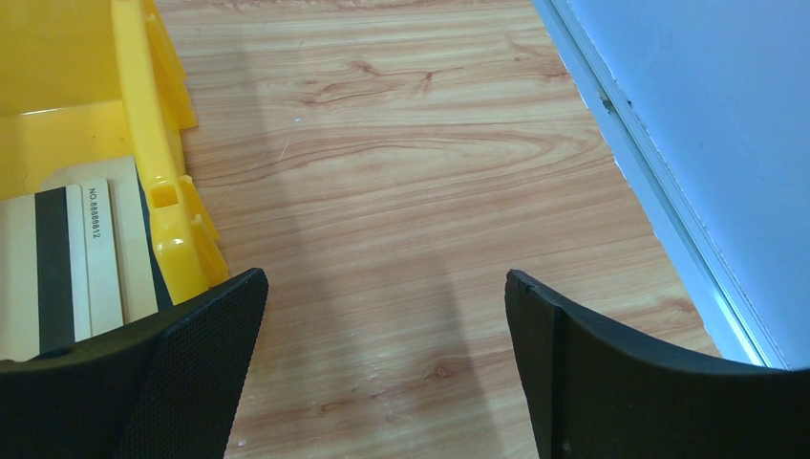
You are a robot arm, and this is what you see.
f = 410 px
> Can you tell me the distance from the gripper's fingers to the yellow bin at pixel (94, 95)? Use cm. Roughly is fine.
19 cm
